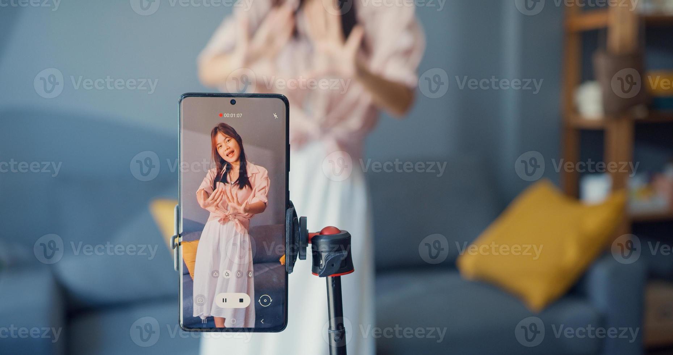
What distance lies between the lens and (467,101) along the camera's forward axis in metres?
2.43

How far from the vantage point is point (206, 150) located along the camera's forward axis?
20.9 inches

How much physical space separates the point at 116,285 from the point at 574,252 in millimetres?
1432

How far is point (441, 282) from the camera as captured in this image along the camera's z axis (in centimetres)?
197

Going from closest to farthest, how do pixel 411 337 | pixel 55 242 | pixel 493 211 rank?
pixel 411 337, pixel 55 242, pixel 493 211

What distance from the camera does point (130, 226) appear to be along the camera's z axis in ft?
6.09

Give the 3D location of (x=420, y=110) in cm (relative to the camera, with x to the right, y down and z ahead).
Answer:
(35, -28, 237)

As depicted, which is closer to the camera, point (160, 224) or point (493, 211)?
point (160, 224)

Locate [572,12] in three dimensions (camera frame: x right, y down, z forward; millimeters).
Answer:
(991, -693, 2385)

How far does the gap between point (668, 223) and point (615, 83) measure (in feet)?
2.71

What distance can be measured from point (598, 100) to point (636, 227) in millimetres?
650

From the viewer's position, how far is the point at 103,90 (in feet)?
6.59

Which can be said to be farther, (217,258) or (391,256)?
(391,256)

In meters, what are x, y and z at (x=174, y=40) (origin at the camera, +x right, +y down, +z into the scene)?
(-0.59, -0.50, 2.06)

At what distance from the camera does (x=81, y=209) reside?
1854mm

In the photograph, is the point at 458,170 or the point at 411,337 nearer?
the point at 411,337

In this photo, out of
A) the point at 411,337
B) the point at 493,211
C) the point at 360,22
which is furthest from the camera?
the point at 493,211

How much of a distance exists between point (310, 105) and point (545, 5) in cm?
147

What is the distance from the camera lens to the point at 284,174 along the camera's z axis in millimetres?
535

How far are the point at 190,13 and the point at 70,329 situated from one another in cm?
114

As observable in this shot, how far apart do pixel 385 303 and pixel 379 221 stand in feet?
1.31

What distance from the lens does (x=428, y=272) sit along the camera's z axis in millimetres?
2111

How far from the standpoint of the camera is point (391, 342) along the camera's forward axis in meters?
1.58
